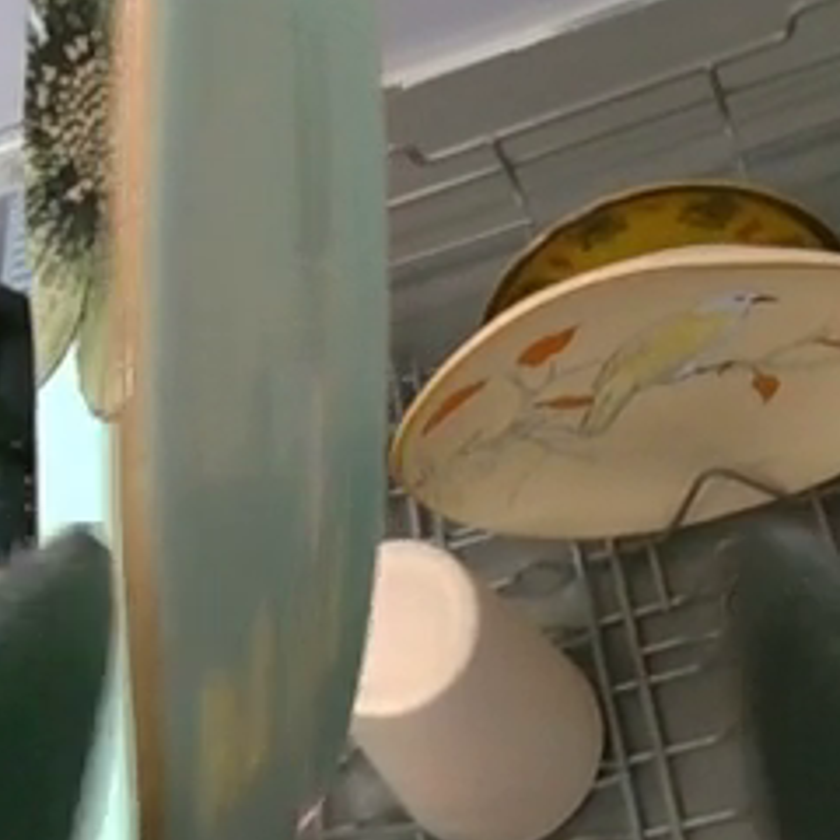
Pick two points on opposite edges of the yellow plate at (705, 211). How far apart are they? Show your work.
Physical size: about 10.6 cm
Opposite edges: (512, 264), (797, 207)
Size in the image = sqrt((797 - 512)^2 + (264 - 207)^2) = 291 px
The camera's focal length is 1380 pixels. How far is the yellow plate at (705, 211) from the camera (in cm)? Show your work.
Distance = focal length * physical size / size in the image = 1380 * 10.6 / 291 = 50.3 cm
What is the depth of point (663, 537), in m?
0.572
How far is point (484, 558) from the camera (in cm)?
59.7
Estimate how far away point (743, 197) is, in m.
0.498
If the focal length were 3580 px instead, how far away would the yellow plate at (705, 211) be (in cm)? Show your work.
Distance = focal length * physical size / size in the image = 3580 * 10.6 / 291 = 130.4 cm
